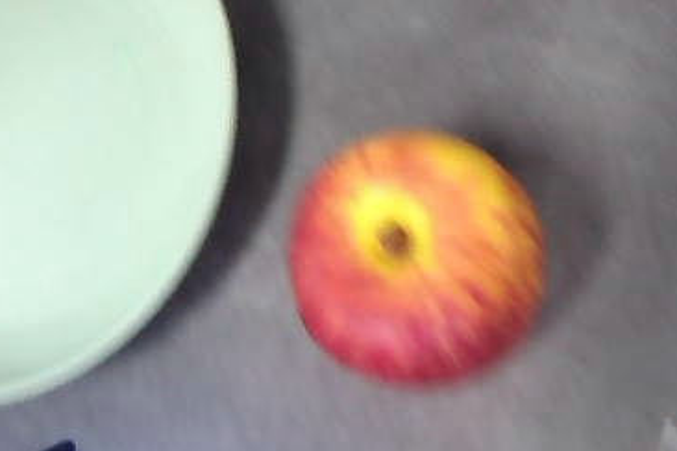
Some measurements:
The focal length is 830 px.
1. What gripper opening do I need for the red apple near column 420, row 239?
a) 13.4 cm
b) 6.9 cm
b
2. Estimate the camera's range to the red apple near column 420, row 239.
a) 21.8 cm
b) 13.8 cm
a
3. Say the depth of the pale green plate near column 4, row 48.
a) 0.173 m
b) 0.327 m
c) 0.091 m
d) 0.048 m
b
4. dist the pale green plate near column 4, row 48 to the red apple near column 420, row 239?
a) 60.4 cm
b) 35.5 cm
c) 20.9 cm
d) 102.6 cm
c
